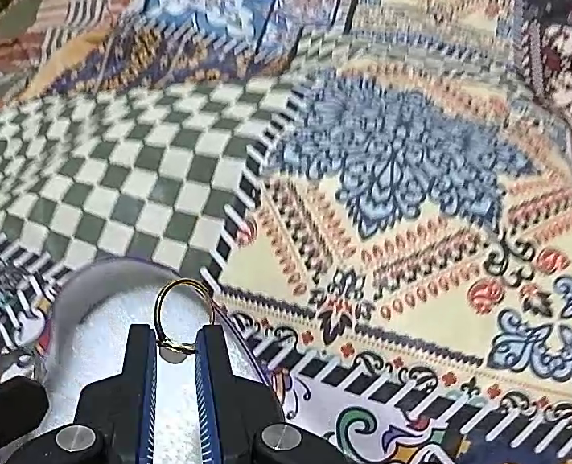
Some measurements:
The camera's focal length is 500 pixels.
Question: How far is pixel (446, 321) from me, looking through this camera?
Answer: About 17.6 cm

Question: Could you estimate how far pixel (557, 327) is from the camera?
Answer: About 16.9 cm

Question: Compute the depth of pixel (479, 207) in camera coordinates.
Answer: About 20.1 cm

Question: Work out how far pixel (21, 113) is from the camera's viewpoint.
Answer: About 33.3 cm

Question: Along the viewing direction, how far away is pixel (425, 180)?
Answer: About 21.2 cm

